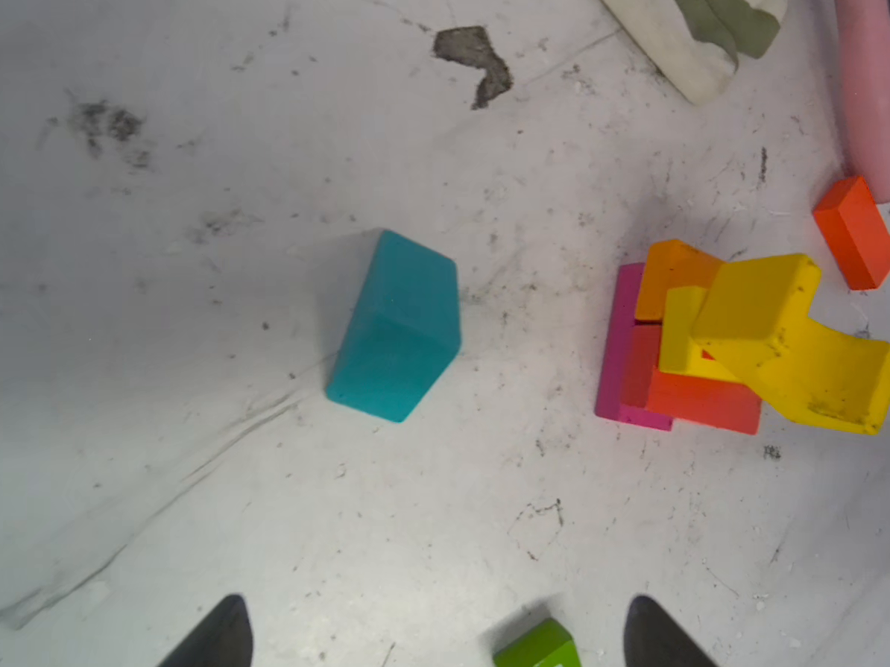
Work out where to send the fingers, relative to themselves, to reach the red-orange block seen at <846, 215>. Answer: 20.2 cm right, 2.8 cm up and 18.5 cm forward, gripper frame.
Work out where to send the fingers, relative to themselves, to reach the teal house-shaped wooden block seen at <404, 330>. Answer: 1.0 cm left, 2.3 cm up and 7.4 cm forward, gripper frame.
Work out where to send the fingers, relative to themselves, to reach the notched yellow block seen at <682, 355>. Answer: 8.4 cm right, 0.6 cm up and 9.0 cm forward, gripper frame.
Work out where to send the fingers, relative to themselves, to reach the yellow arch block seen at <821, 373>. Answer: 12.6 cm right, 0.5 cm up and 8.0 cm forward, gripper frame.
